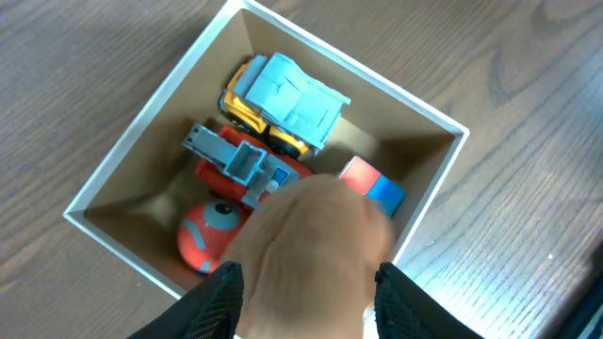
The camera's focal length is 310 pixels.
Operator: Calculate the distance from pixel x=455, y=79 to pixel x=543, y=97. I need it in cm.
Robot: 9.1 centimeters
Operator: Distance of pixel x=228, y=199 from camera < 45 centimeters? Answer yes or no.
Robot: yes
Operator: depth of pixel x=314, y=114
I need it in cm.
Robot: 23.6 centimeters
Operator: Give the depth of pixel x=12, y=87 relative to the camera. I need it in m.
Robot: 0.302 meters
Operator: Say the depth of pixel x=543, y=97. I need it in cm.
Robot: 30.9 centimeters
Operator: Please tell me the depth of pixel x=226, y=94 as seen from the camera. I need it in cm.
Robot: 24.9 centimeters
